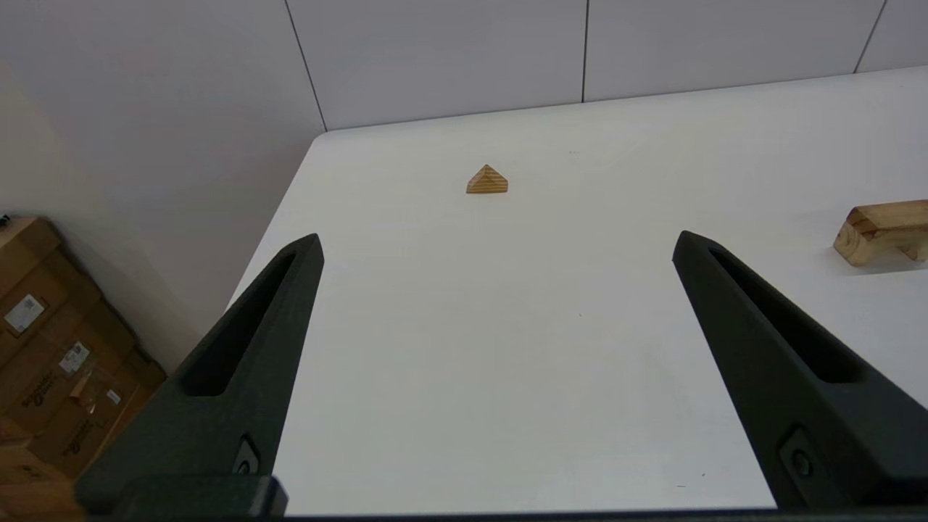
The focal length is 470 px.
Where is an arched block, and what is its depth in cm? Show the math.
Pixel: (881, 228)
Opposite edges: (879, 203), (883, 254)
Span in pixels = √((883 - 879)² + (254 - 203)²) = 51 px
True span ≈ 4.2 cm
Depth = focal length × true span / span in pixels = 470 × 4.2 / 51 = 38.7 cm
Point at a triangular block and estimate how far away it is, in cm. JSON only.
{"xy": [486, 180], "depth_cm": 54.5}
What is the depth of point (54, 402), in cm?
93.0
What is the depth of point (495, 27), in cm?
64.0
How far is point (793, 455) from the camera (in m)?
0.076
